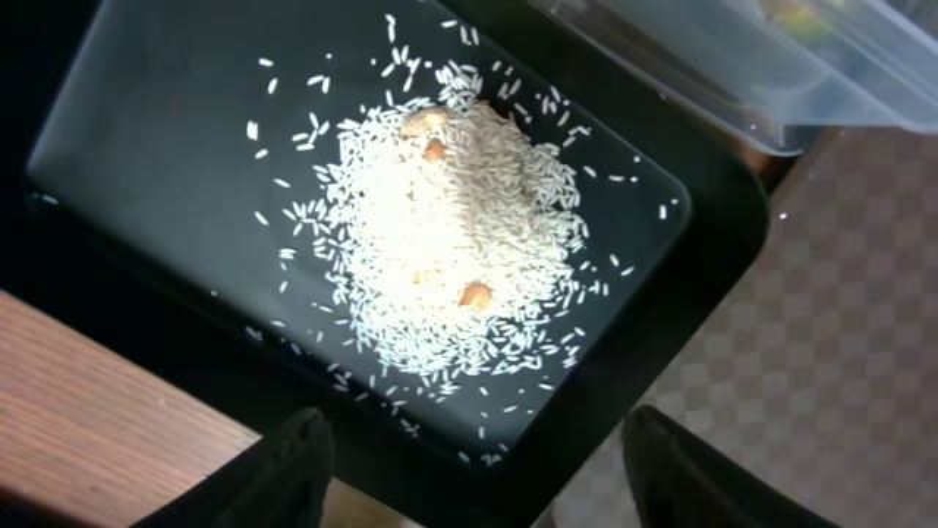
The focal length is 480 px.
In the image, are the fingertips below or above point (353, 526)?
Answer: The fingertips appear above point (353, 526) in the image.
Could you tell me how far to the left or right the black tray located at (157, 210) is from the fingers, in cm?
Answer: Roughly 13.6 centimetres to the left.
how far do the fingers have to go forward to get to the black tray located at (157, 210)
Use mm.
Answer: Still 122 millimetres.
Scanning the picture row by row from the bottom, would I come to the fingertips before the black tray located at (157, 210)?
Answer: Yes.
